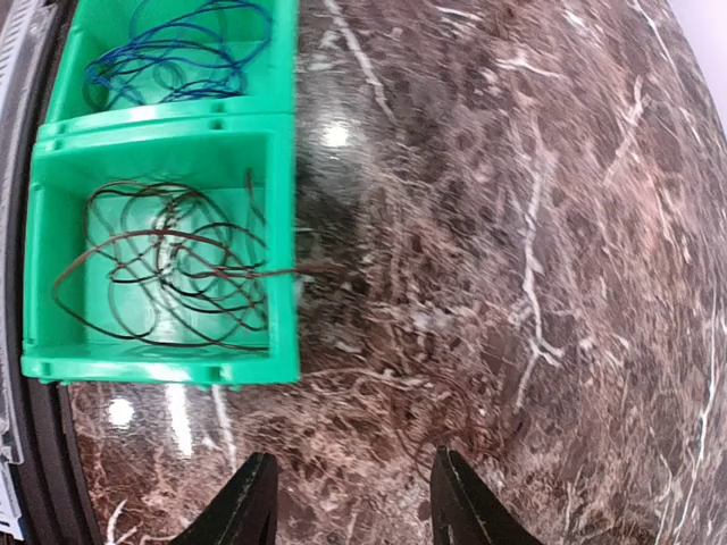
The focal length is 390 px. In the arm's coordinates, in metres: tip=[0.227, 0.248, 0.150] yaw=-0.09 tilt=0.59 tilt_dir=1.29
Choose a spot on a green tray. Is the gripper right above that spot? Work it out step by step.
Green tray: at (208, 153)
Going straight down, the gripper lands at: (326, 387)
Offset right in the image ≈ -0.064 m
Offset up in the image ≈ 0.124 m
Image right, in the arm's axes = (cos(yaw), sin(yaw)) = (cos(-0.09), sin(-0.09)) = (0.996, -0.090)
Image up, in the arm's axes = (-sin(yaw), cos(yaw)) = (0.090, 0.996)
Move = offset right × image right + offset up × image up = -0.064 × (0.996, -0.090) + 0.124 × (0.090, 0.996) = (-0.053, 0.129) m
Target = tip + move = (0.227, 0.248) + (-0.053, 0.129) = (0.174, 0.377) m
Distance to move = √((-0.053)² + 0.129²) = 0.139 m
Lined up (within 0.02 m)? 0.139 ≥ 0.02, so no
